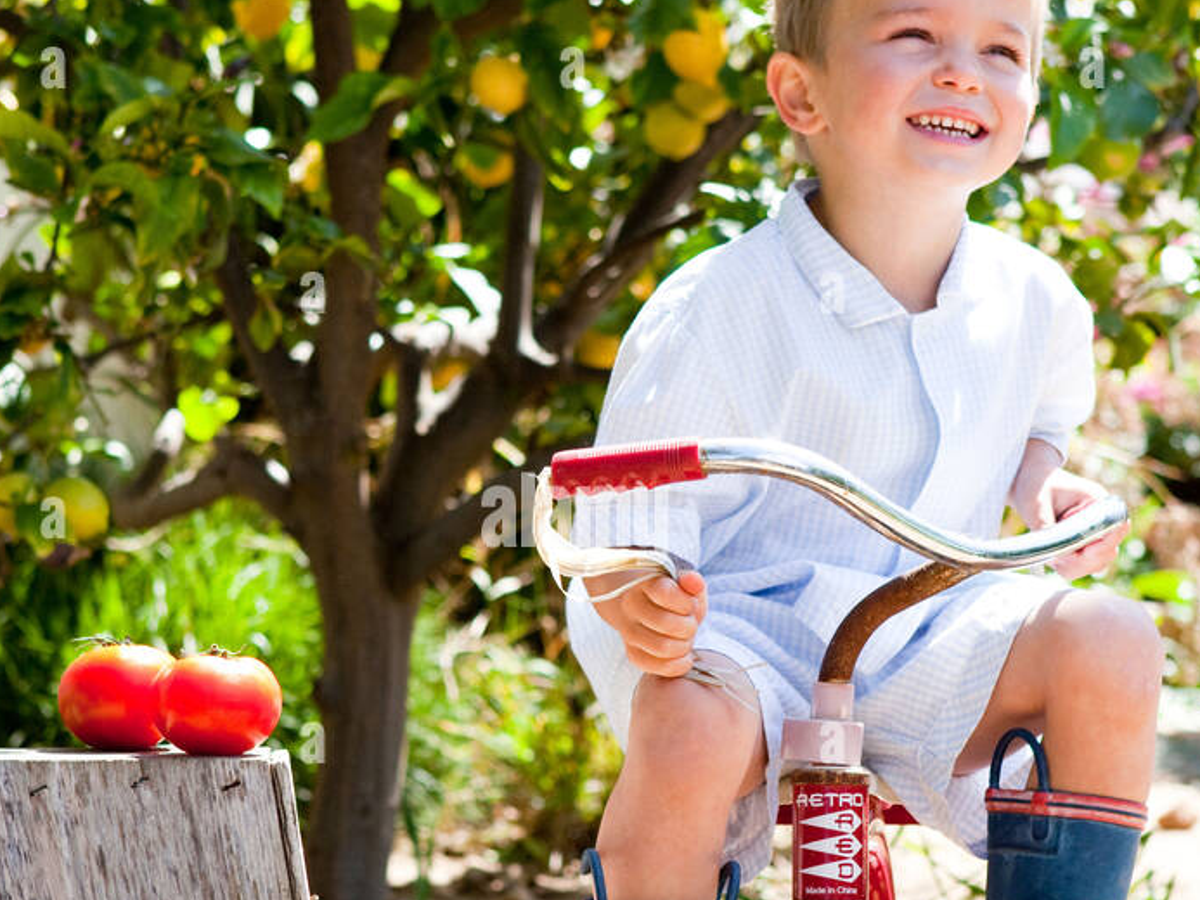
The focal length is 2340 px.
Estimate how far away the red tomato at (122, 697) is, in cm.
176.6
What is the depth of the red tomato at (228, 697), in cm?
172.9
